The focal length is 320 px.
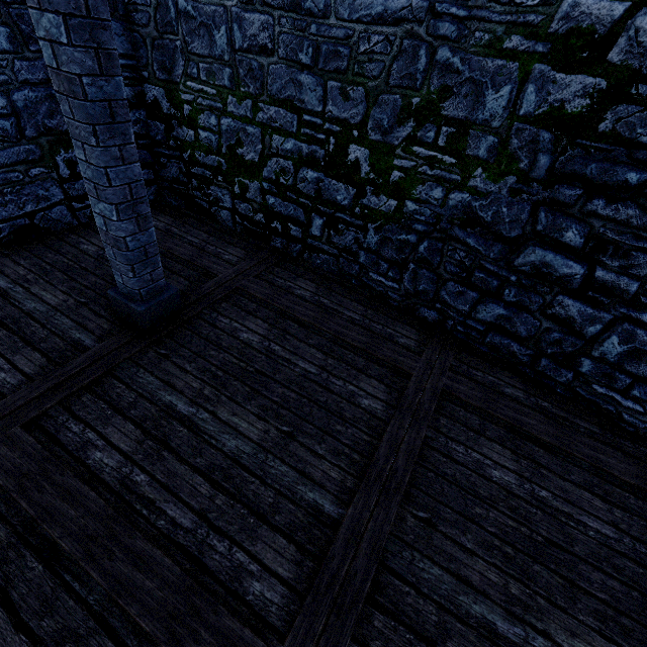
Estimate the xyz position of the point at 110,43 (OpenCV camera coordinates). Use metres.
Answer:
(-1.52, -2.00, 2.31)

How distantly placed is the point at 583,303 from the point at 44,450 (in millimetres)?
5269

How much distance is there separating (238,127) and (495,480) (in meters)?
5.45

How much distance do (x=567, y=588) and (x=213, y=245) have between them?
5728 mm

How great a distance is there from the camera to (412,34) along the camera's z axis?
3219mm

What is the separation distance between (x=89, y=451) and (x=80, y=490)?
1.11 feet

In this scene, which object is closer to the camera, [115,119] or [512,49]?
[115,119]

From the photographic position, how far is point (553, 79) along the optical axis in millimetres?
2898

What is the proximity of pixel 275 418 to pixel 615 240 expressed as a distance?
12.3 feet

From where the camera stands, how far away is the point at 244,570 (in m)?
2.23

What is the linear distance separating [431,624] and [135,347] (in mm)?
3525

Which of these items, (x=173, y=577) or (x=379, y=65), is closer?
(x=173, y=577)

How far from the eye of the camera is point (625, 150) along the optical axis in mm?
2904

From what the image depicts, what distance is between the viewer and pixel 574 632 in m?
2.24

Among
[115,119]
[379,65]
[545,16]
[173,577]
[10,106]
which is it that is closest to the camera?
[173,577]

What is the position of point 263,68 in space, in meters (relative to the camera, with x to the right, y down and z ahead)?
(-0.76, -3.24, 4.11)

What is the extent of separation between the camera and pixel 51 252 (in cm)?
457

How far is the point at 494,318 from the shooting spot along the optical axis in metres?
4.01

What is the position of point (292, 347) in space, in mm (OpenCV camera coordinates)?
(-371, 286, 3891)

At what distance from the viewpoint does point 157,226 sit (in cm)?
553

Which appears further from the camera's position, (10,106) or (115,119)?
(10,106)

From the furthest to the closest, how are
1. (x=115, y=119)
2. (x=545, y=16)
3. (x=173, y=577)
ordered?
1. (x=545, y=16)
2. (x=115, y=119)
3. (x=173, y=577)

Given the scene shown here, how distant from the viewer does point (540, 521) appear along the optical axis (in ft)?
9.10
